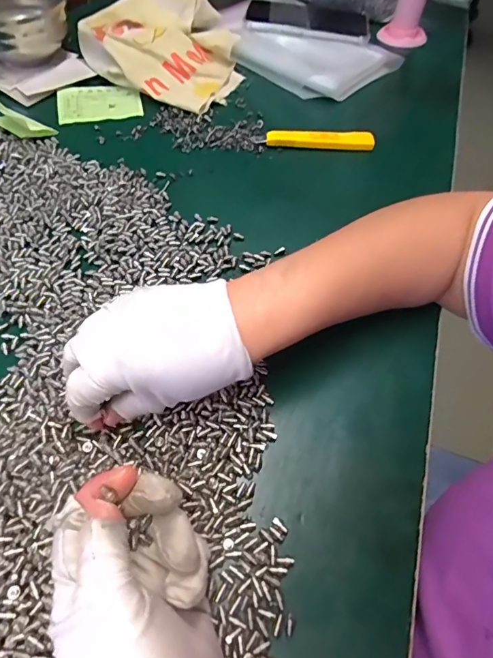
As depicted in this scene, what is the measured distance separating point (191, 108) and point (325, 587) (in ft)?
1.55

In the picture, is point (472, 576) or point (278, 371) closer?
point (472, 576)

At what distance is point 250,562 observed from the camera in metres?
0.25

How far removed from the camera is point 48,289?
1.119 ft

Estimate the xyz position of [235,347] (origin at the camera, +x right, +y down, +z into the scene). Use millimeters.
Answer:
(-7, 10, 245)

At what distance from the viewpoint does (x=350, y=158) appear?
0.47m

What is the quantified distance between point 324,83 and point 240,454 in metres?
0.44

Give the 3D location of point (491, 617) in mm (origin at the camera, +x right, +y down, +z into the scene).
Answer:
(123, 145, 231)

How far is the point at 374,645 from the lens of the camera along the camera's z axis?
0.24m

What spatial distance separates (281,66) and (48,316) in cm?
44.2

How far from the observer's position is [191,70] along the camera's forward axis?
498mm

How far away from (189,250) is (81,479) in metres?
0.20

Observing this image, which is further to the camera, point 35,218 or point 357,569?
point 35,218

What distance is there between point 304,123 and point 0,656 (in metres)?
0.54

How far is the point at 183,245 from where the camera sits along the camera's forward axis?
1.226 feet

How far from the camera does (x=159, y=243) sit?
373 millimetres

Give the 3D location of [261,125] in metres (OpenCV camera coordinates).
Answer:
(0.016, -0.233, 0.479)

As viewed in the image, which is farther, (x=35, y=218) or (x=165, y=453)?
(x=35, y=218)

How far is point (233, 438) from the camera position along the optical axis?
11.16 inches

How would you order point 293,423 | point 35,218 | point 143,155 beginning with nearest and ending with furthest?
point 293,423 → point 35,218 → point 143,155

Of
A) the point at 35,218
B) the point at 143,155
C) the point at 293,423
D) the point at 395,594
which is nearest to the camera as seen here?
the point at 395,594

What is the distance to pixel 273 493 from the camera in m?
0.28
